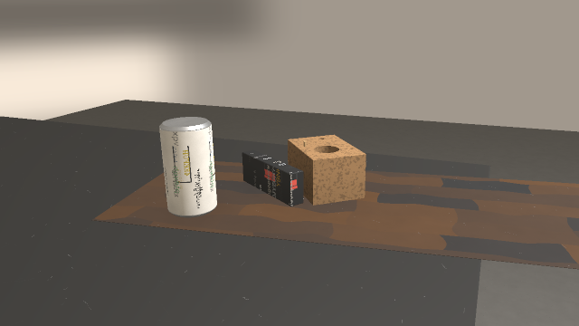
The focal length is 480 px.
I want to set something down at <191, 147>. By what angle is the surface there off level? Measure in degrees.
90
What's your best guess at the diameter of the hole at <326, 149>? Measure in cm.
4
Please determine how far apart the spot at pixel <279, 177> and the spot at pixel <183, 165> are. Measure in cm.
14
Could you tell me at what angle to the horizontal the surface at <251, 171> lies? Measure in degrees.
90
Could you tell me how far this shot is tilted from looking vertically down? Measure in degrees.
72
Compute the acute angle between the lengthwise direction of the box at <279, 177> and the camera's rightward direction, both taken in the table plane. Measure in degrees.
55
